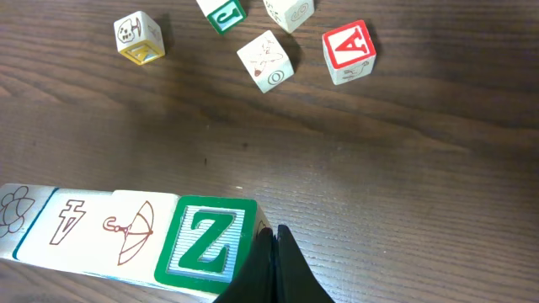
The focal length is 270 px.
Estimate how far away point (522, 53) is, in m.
0.186
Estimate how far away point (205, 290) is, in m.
0.080
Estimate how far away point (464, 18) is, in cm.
19.8
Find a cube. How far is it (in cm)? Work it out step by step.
Pixel: (349, 47)
Opposite edges: (340, 28), (358, 78)
Apparent size = √((358 − 340)² + (78 − 28)²) = 53 px
Physical size ≈ 3.8 cm
Distance = focal length × physical size / apparent size = 270 × 3.8 / 53 = 19.4 cm
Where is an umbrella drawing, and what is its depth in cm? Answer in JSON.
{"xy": [137, 231], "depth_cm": 9.3}
